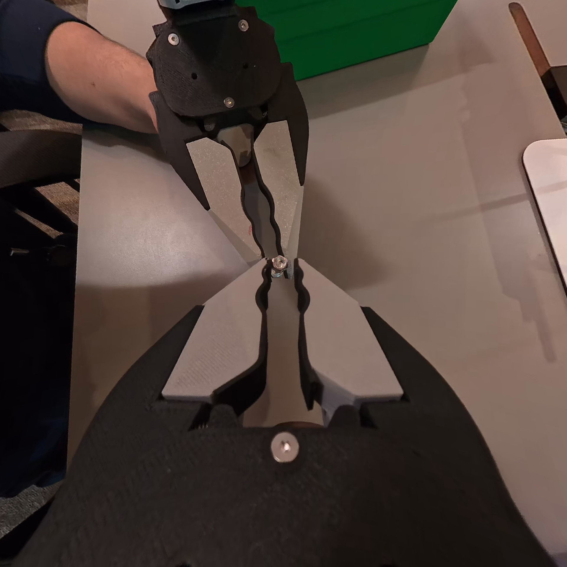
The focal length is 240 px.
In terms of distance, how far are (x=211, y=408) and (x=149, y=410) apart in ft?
0.050

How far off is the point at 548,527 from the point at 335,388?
0.312 meters

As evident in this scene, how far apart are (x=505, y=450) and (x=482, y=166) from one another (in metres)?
0.299

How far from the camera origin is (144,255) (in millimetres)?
253

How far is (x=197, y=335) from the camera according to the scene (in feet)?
0.268

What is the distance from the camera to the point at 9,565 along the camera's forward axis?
250mm

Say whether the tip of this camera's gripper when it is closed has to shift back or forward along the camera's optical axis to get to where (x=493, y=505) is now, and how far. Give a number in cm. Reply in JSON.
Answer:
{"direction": "back", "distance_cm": 10.8}

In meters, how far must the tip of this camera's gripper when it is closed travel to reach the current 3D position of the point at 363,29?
0.306

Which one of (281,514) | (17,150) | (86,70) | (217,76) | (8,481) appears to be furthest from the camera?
(17,150)

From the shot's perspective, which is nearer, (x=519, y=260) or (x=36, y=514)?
(x=519, y=260)

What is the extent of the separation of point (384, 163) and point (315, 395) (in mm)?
293

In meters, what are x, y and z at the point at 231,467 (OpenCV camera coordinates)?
(-0.010, 0.036, 0.047)

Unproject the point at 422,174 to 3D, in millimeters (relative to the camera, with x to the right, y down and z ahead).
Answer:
(162, -127, 277)

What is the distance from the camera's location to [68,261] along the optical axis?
0.311 metres

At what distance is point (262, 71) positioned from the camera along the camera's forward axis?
0.464 feet

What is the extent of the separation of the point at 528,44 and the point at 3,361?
2.414 ft

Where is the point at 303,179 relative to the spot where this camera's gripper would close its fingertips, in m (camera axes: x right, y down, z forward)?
(0.014, -0.054, 0.004)

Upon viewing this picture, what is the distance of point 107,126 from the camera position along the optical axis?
0.287m

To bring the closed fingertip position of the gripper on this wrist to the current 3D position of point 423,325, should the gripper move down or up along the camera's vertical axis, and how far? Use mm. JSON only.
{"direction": "down", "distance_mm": 57}

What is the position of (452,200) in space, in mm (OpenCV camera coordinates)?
(192, -95, 271)

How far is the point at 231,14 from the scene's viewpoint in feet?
0.445

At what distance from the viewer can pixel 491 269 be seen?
253 millimetres

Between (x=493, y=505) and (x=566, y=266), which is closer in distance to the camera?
(x=493, y=505)

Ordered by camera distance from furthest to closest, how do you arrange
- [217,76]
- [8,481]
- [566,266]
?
[8,481]
[566,266]
[217,76]

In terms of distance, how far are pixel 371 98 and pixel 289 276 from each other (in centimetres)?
28.1

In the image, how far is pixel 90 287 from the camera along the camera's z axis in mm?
245

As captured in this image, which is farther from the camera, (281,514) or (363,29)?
(363,29)
